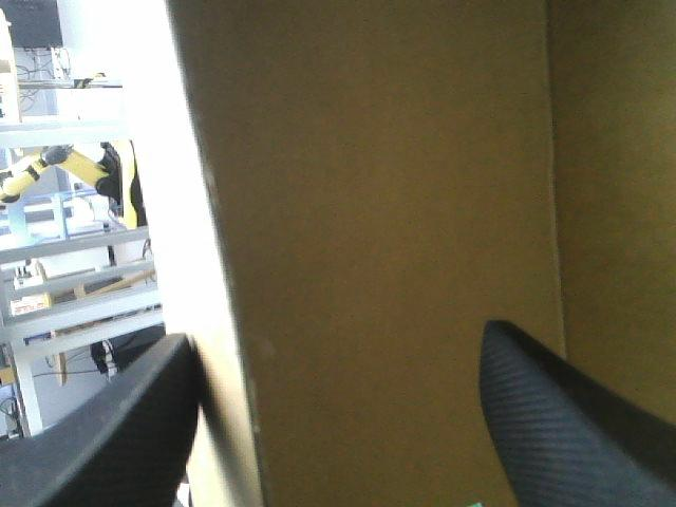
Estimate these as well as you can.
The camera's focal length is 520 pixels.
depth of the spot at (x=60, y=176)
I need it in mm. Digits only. 4414
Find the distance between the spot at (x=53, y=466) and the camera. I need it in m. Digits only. 0.069
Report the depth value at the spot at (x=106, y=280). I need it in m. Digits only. 3.165
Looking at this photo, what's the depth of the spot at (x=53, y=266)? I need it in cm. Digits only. 361.4
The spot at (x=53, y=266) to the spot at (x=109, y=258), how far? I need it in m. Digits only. 0.441
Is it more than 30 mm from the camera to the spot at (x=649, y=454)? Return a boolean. True
